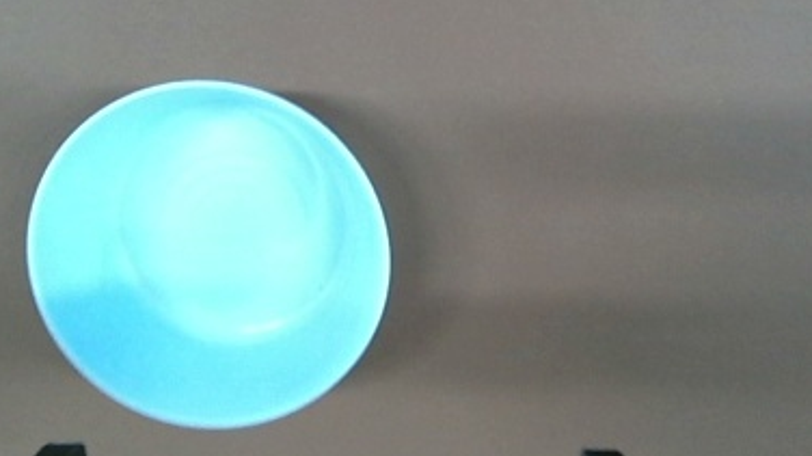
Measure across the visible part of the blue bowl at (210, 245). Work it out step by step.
Actual span ≈ 12.0 cm
Edge pixels: (26, 253), (389, 253)
Span in the image = 389 - 26 = 363 px
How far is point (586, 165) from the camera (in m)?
0.314
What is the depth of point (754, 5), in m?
0.303
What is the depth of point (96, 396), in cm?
33.2
